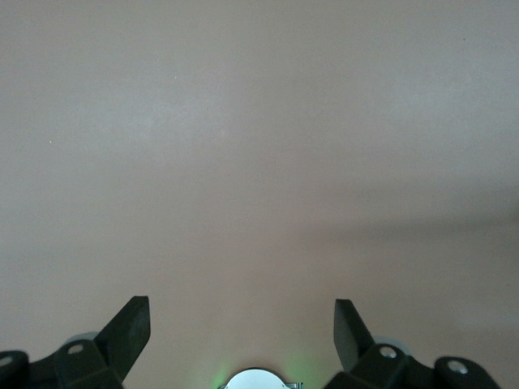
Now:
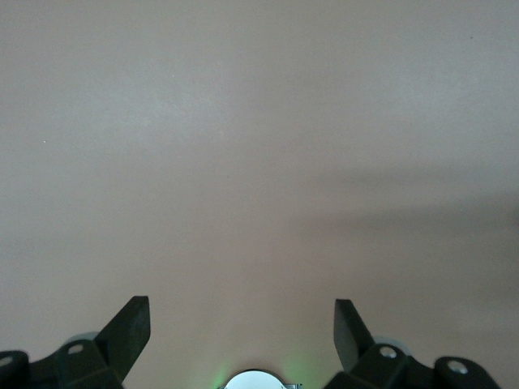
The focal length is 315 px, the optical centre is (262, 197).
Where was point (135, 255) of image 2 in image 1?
[138, 253]
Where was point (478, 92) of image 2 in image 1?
[472, 92]
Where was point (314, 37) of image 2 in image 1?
[312, 39]
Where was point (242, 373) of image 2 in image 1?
[242, 371]
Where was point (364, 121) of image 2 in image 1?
[362, 120]
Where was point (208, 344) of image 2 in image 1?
[209, 343]
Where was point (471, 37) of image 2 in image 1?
[464, 39]
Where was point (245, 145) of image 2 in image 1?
[245, 144]
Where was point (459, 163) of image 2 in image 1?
[455, 160]
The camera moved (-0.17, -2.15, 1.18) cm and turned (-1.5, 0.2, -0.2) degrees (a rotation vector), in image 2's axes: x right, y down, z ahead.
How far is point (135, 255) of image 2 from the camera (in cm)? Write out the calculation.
Match in image 1: (138, 253)
Lens distortion: small
Without the rotation = (138, 253) rotated by (1.5, -0.2, 0.2) degrees = (137, 244)
Shift in y = 244 - 255 = -11 px
Pixels from centre = 244 - 197 = 47 px
Depth = (focal length * move down - pixels from centre * move ahead) / shift = (315 * (-2.15) - 47 * 1.18) / (-11) = (-677.25 - 55.46) / (-11) = -732.71 / (-11) = 66.6 cm
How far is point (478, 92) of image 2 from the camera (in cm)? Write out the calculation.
Match in image 1: (472, 92)
Lens distortion: small
Without the rotation = (472, 92) rotated by (1.5, -0.2, 0.2) degrees = (473, 84)
Shift in y = 84 - 92 = -8 px, too small to triangulate
Estimated depth ~ 58.5 cm
